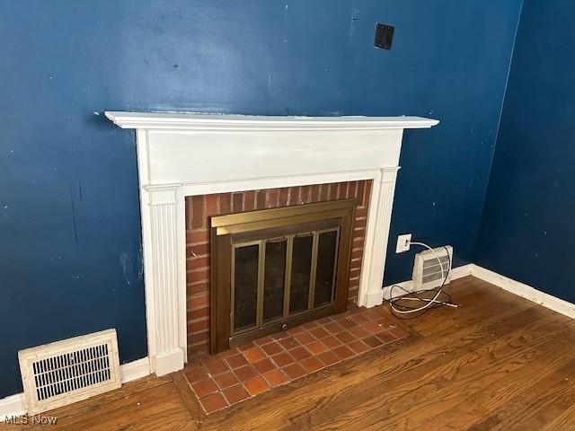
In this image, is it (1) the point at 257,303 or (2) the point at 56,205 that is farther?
(1) the point at 257,303

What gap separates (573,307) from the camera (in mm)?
2660

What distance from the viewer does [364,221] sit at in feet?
8.13

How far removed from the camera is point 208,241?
197 cm

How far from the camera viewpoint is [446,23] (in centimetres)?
234

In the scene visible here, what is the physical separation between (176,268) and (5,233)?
25.5 inches

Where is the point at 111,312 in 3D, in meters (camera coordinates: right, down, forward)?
(-0.74, 0.41, 1.82)

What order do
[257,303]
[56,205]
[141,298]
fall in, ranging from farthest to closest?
[257,303], [141,298], [56,205]

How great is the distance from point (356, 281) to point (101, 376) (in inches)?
57.5

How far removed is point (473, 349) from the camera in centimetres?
228

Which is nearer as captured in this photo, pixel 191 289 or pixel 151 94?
pixel 151 94

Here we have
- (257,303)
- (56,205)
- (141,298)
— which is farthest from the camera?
(257,303)

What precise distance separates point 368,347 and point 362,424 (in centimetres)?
53

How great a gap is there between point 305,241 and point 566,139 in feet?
5.62

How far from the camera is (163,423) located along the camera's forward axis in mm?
1707

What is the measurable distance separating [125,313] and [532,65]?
2.73 m

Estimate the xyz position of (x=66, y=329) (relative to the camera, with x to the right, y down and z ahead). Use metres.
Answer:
(-0.89, 0.46, 1.73)

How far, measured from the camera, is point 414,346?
229 cm

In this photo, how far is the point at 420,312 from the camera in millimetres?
2641

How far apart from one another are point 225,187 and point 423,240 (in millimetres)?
1526

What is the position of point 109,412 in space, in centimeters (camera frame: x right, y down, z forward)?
(-72, 80, 174)

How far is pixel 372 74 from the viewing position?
2.17m

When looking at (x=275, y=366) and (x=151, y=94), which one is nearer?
(x=151, y=94)
